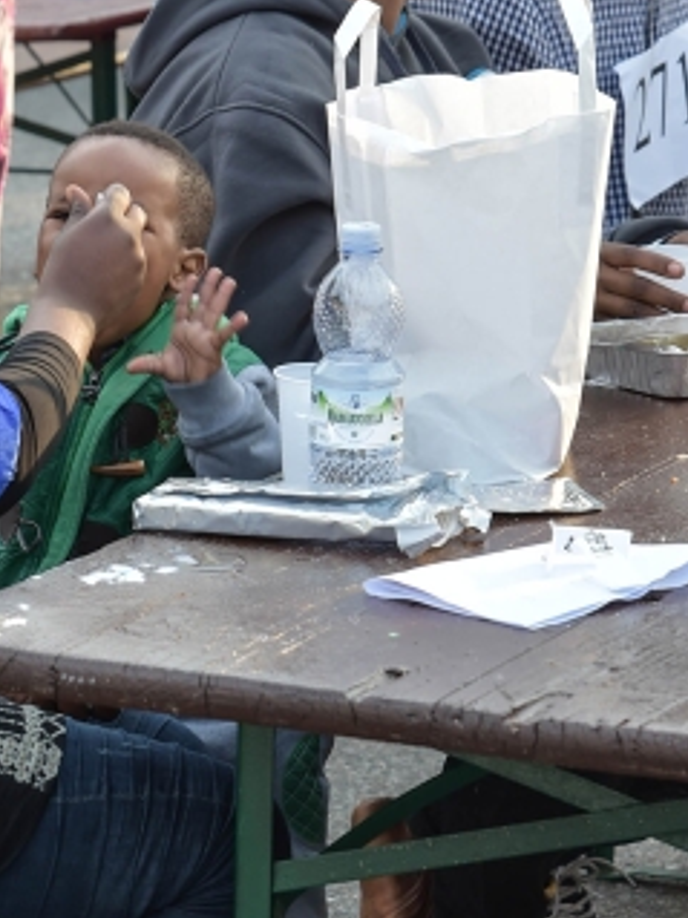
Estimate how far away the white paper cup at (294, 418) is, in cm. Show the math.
Edges: (295, 362), (291, 486)
True size ≈ 10.6 cm
Size in the image = √((295 − 291)² + (486 − 362)²) = 124 px
Focal length ≈ 2900 px
Distance from the camera = focal length × true size ÷ size in the image = 2900 × 10.6 ÷ 124 = 247.9 cm
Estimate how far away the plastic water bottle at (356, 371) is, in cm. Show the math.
Edges: (354, 221), (358, 488)
True size ≈ 22.4 cm
Size in the image = √((358 − 354)² + (488 − 221)²) = 267 px
Distance from the camera = focal length × true size ÷ size in the image = 2900 × 22.4 ÷ 267 = 243.3 cm
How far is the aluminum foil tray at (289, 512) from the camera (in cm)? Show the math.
Edges: (132, 519), (491, 517)
True size ≈ 30.2 cm
Size in the image = √((491 − 132)² + (519 − 517)²) = 359 px
Distance from the camera = focal length × true size ÷ size in the image = 2900 × 30.2 ÷ 359 = 244.0 cm
